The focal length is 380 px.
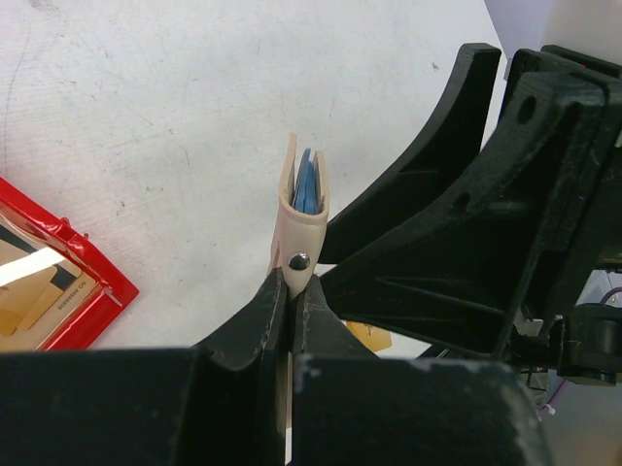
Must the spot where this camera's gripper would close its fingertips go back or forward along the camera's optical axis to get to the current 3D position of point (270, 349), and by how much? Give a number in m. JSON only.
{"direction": "back", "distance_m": 0.073}

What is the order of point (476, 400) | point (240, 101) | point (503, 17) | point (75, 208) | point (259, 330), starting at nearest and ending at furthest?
point (476, 400)
point (259, 330)
point (75, 208)
point (240, 101)
point (503, 17)

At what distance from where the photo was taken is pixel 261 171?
374 mm

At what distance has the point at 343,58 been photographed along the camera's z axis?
0.446m

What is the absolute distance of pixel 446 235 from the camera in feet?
0.450

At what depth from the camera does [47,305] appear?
0.269 meters

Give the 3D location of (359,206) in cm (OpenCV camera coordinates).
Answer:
(2.3, -1.5, 17.9)

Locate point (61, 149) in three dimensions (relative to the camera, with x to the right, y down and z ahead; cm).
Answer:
(-19.2, -6.9, 29.4)

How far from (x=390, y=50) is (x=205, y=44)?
24.3cm

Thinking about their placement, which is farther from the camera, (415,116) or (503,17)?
(503,17)

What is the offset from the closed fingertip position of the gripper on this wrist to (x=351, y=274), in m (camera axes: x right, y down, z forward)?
(0.022, -0.003, 0.002)

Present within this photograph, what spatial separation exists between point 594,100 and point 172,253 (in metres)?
0.298

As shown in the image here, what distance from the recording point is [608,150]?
10.4 cm

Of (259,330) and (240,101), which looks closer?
(259,330)

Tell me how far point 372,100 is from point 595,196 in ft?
1.244

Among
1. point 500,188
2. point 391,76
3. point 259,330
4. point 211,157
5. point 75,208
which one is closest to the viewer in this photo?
point 259,330

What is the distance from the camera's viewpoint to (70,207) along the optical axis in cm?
29.1

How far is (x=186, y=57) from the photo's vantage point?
0.353 meters

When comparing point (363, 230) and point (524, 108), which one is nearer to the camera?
point (524, 108)

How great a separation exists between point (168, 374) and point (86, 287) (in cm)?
29.8

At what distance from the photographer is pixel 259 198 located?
1.209 feet

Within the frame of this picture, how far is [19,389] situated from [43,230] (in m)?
0.228

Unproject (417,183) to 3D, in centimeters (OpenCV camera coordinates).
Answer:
(4.9, -2.4, 17.2)

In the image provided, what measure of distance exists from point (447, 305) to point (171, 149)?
273 millimetres

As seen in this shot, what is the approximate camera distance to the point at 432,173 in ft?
0.557

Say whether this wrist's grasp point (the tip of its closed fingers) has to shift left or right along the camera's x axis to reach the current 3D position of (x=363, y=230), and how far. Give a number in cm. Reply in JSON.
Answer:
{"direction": "right", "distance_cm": 3.2}

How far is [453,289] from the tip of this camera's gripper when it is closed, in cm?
6.1
